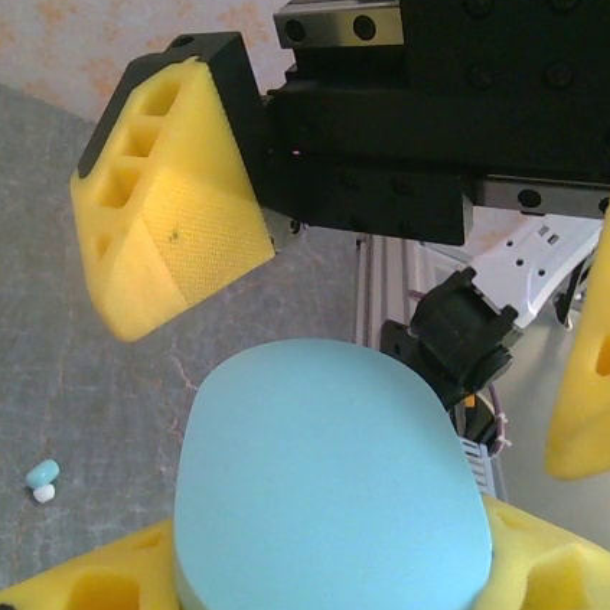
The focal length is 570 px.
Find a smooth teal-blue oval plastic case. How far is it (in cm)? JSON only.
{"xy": [332, 537], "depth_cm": 6.6}
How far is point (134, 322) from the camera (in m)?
0.123
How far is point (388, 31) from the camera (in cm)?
13.4
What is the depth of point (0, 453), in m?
0.374
